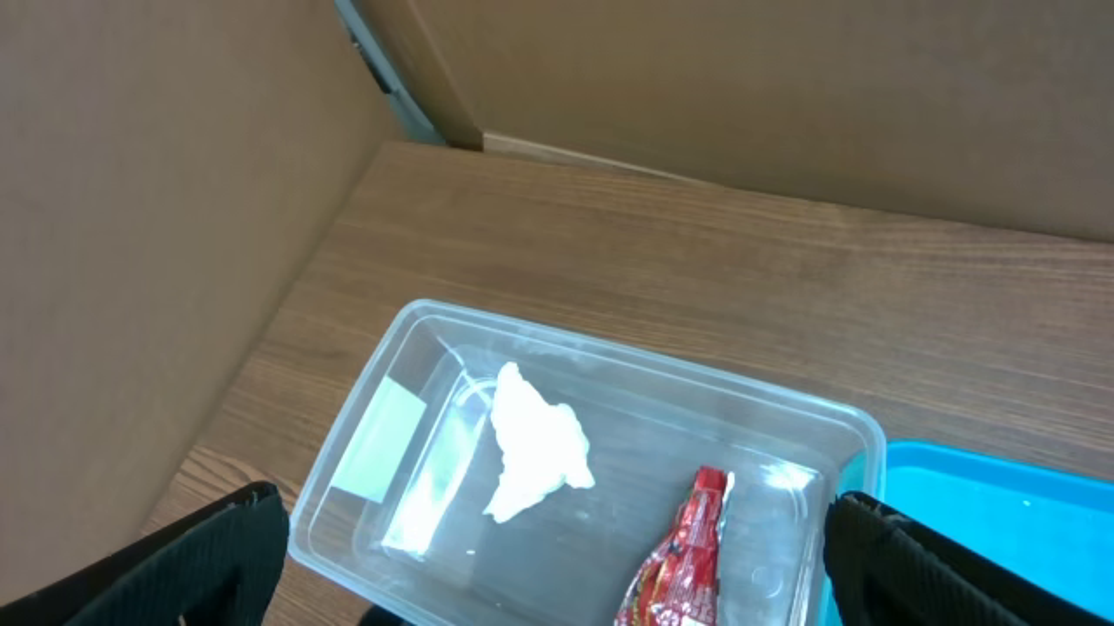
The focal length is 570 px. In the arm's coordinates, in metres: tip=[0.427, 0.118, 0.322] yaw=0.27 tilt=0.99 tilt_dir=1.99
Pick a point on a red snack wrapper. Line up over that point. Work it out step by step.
Red snack wrapper: pixel (671, 599)
Spot straight below the gripper: (655, 602)
Offset right in the image ≈ 0.009 m
Offset up in the image ≈ 0.002 m
Image right, in the arm's axes = (cos(yaw), sin(yaw)) = (cos(0.27), sin(0.27)) = (0.964, 0.267)
Image up, in the arm's axes = (-sin(yaw), cos(yaw)) = (-0.267, 0.964)
Move = offset right × image right + offset up × image up = 0.009 × (0.964, 0.267) + 0.002 × (-0.267, 0.964) = (0.008, 0.004) m
New position = tip + move = (0.427, 0.118) + (0.008, 0.004) = (0.435, 0.122) m
Length of the move = √(0.008² + 0.004²) = 0.009 m
Lined up before the move (within 0.02 m)? 0.009 < 0.02, so yes
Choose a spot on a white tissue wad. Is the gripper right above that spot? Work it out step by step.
White tissue wad: pixel (540, 435)
Spot straight below the gripper: (655, 602)
Offset right in the image ≈ -0.071 m
Offset up in the image ≈ 0.104 m
Image right, in the arm's axes = (cos(yaw), sin(yaw)) = (cos(0.27), sin(0.27)) = (0.964, 0.267)
Image up, in the arm's axes = (-sin(yaw), cos(yaw)) = (-0.267, 0.964)
Move = offset right × image right + offset up × image up = -0.071 × (0.964, 0.267) + 0.104 × (-0.267, 0.964) = (-0.096, 0.081) m
New position = tip + move = (0.427, 0.118) + (-0.096, 0.081) = (0.331, 0.199) m
Length of the move = √((-0.096)² + 0.081²) = 0.126 m
Lined up (within 0.02 m)? 0.126 ≥ 0.02, so no
